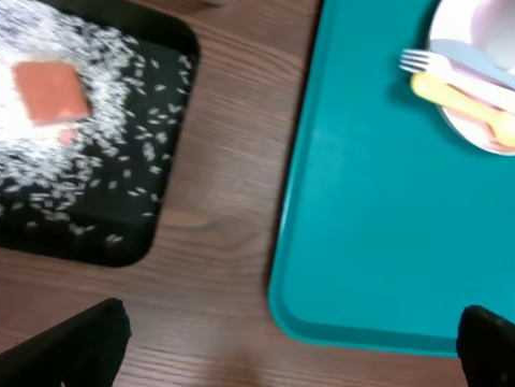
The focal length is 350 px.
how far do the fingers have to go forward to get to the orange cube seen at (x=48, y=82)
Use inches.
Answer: 7.2 in
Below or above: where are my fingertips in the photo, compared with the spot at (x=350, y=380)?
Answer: Above
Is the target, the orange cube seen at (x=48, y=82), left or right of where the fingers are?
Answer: Left
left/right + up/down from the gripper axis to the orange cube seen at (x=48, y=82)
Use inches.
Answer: 6.8 in left, 1.4 in up
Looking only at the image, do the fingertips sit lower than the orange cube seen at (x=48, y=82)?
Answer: Yes
